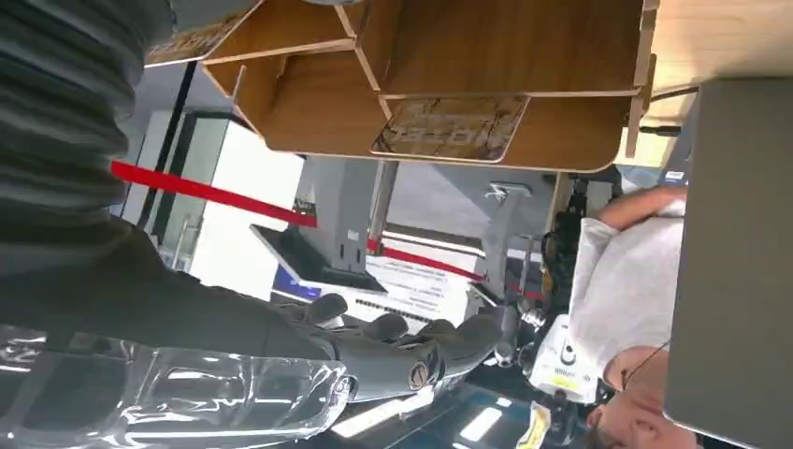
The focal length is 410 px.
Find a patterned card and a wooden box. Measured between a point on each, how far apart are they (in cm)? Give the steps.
Patterned card: at (453, 128), depth ~ 15.1 cm
Wooden box: at (486, 56), depth ~ 16.0 cm
Difference in the image plane ~ 3.4 cm
Depth difference = 16.0 - 15.1 = 0.9 cm
Total distance = sqrt(difference in the image plane**2 + depth difference**2) = sqrt(3.4**2 + 0.9**2) = 3.5 cm
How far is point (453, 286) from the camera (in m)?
6.71
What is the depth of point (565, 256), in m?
1.93
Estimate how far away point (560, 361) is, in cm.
180.6
